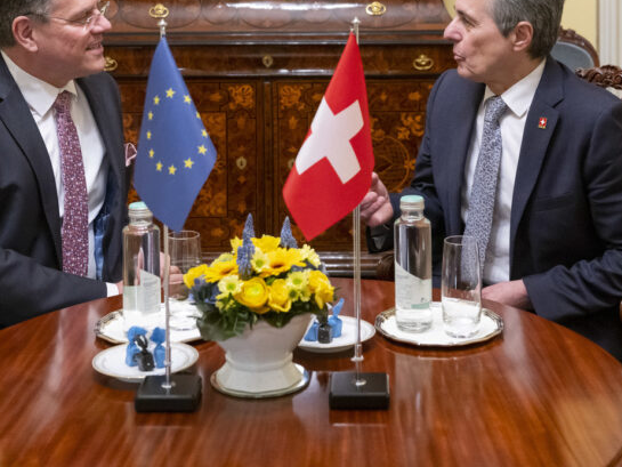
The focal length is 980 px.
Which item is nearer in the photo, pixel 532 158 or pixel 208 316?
pixel 208 316

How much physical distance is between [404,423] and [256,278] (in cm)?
26

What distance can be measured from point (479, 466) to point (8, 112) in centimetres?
132

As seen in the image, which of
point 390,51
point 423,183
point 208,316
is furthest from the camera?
point 390,51

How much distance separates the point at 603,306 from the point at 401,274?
2.01 feet

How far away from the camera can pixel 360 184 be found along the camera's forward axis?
138 centimetres

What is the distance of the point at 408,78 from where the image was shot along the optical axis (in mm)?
4096

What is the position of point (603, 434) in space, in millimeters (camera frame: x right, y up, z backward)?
(356, -245, -1222)

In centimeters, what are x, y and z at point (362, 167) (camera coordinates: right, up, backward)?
(7, 9, -138)

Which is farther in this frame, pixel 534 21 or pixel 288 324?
pixel 534 21

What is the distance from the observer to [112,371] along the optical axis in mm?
1418

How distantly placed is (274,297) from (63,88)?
1.20 metres

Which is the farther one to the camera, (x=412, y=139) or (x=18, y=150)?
(x=412, y=139)

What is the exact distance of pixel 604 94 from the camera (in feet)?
7.02

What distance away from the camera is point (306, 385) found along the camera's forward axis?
1392 mm

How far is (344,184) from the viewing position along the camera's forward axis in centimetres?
137

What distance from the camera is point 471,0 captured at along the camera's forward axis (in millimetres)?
2243

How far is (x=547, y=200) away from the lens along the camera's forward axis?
6.91 ft

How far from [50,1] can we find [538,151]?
1107 millimetres

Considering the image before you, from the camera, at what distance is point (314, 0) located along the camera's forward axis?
14.0 ft

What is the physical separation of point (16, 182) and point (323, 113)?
2.87ft

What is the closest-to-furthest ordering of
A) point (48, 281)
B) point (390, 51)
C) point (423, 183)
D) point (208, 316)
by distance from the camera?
1. point (208, 316)
2. point (48, 281)
3. point (423, 183)
4. point (390, 51)

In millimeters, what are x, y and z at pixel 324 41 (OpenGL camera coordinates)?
(56, 788, -4022)
